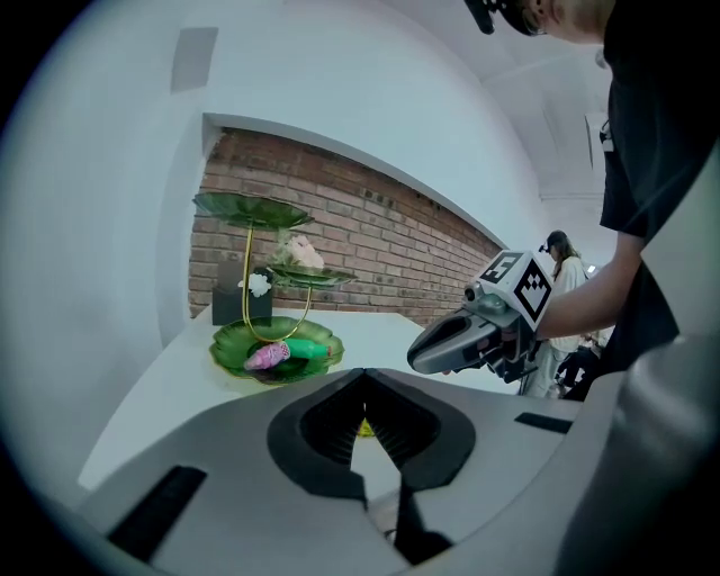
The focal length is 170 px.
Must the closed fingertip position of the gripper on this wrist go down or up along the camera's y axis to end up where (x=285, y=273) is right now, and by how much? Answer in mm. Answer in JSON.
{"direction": "up", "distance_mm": 77}

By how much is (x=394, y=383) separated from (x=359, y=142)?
791mm

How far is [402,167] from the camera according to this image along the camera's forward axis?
0.666m

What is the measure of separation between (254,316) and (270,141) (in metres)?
0.697

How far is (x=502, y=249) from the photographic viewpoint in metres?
1.534

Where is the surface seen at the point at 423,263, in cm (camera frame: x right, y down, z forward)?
(38.8, -14.8, 101.7)

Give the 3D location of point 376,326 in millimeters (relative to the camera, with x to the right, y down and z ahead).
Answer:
(55, 143, 607)

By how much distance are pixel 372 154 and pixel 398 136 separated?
0.649ft

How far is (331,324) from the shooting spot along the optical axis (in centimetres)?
55.0

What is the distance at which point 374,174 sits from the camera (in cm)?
75.6

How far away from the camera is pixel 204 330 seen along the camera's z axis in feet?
1.056

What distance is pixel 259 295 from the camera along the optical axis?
41.4cm

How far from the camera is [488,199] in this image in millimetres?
1042

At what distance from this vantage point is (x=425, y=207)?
93.8 cm

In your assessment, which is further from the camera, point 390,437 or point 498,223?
point 498,223

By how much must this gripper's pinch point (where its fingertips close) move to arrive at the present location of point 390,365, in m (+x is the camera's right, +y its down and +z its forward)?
(0.062, 0.129, 0.267)

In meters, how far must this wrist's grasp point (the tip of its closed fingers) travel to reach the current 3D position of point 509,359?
0.175

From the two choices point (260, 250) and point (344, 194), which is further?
point (344, 194)

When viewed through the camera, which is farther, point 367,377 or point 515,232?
point 515,232

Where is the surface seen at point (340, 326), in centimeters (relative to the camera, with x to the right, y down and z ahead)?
(-6.8, 12.9, 54.7)

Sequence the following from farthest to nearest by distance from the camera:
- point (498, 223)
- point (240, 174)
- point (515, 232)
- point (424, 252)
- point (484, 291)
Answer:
1. point (515, 232)
2. point (498, 223)
3. point (424, 252)
4. point (240, 174)
5. point (484, 291)

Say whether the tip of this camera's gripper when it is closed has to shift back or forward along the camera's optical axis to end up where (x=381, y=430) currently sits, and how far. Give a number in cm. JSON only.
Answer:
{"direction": "back", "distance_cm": 2.4}

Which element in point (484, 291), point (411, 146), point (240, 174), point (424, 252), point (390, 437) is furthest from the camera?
point (424, 252)

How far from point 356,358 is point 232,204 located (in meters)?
0.369

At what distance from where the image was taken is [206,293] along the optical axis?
0.547 meters

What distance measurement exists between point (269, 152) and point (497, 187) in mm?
1657

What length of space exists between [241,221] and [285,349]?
21.6 cm
